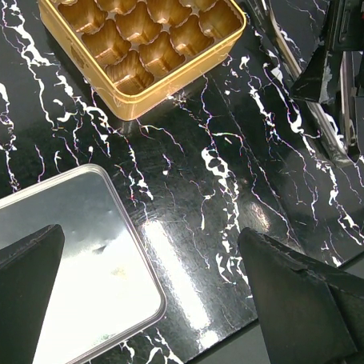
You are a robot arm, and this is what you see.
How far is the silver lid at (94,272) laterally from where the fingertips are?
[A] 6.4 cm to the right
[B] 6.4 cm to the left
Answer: B
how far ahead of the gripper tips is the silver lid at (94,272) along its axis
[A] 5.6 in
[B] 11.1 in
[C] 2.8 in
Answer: C
